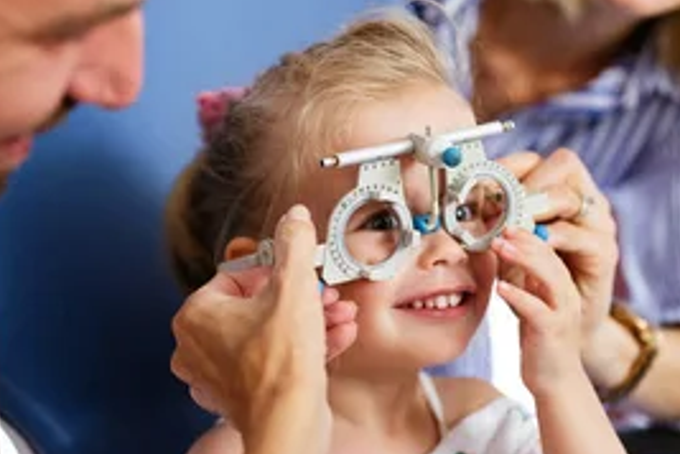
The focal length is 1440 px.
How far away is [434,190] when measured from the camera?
0.96 meters

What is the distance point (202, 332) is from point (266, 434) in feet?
0.47

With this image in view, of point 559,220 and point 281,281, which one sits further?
point 559,220

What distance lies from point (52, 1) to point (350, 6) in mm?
594

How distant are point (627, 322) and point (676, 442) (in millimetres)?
112

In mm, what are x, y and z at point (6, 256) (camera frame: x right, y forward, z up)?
(-272, 1185, -24)

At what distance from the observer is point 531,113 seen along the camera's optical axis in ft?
4.72

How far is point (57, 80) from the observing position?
73 centimetres

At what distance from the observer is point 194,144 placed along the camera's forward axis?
3.98ft

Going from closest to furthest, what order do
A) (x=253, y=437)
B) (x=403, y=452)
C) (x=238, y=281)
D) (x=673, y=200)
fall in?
(x=253, y=437)
(x=238, y=281)
(x=403, y=452)
(x=673, y=200)

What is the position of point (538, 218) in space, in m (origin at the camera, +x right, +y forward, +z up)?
(0.14, 1.03, 0.01)

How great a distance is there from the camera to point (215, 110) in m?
1.12

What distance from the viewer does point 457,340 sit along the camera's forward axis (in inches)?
41.1

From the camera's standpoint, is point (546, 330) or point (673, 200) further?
point (673, 200)

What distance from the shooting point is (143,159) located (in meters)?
1.20

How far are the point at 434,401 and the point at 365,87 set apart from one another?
11.1 inches

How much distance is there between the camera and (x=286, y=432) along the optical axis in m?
0.69

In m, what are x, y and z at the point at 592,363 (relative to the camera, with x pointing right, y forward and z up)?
(0.21, 1.20, -0.11)

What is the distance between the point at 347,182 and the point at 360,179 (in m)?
0.07

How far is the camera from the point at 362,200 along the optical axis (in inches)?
37.1

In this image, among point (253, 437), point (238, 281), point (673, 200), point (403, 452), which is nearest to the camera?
point (253, 437)

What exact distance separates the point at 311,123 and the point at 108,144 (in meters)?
0.22
